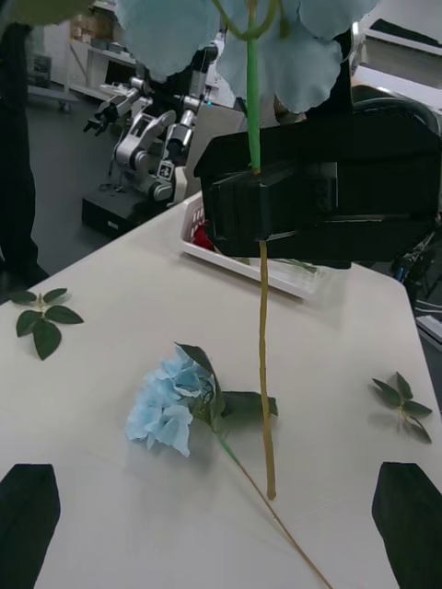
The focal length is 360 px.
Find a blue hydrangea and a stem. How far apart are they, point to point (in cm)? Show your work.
Blue hydrangea: at (165, 406), depth: about 39.7 cm
Stem: at (223, 443), depth: about 45.3 cm
Difference across the image: about 9.1 cm
Depth difference = 45.3 - 39.7 = 5.6 cm
Straight-line distance = sqrt(difference across the image^2 + depth difference^2) = sqrt(9.1^2 + 5.6^2) = 10.7 cm
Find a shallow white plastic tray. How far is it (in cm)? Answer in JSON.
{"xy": [289, 281], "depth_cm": 86.8}
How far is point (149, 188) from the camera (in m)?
2.480
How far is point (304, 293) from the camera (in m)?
0.791
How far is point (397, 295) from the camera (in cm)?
97.6
